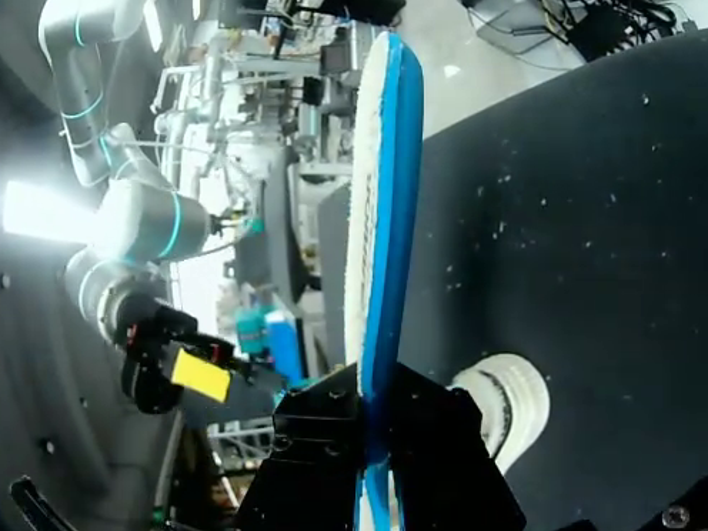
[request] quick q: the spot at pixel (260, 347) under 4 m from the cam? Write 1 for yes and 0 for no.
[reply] 1
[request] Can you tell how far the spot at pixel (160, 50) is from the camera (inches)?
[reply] Around 116.0 in.
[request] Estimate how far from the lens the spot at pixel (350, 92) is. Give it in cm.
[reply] Approximately 202.2 cm.
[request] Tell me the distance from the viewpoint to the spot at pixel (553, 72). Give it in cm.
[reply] Approximately 63.3 cm.
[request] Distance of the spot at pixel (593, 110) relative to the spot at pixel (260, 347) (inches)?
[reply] The distance is about 81.5 in.
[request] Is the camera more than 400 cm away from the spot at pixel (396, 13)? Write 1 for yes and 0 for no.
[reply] 0
